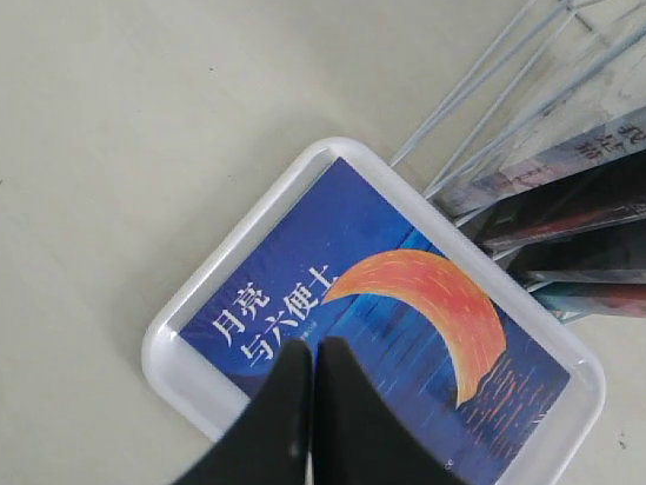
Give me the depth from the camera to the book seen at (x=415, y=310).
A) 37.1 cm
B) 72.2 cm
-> A
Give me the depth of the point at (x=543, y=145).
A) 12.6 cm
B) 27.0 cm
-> B
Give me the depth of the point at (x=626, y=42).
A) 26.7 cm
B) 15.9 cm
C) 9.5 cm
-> A
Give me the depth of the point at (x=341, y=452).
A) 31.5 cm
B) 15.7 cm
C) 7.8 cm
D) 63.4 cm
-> C
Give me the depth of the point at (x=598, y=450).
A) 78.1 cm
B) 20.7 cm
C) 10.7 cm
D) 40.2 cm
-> D
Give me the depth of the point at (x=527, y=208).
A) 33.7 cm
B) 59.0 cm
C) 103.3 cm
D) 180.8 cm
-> A
